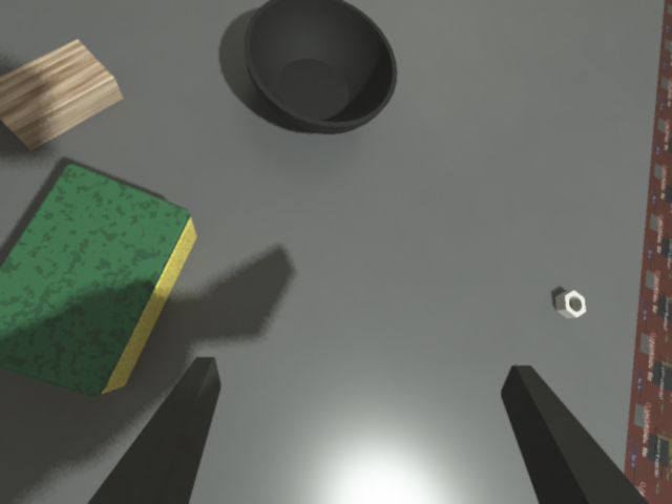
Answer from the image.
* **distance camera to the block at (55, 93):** 7.5 inches
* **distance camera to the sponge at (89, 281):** 6.1 inches
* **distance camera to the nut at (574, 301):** 10.3 inches
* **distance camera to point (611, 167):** 12.2 inches
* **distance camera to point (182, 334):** 7.7 inches
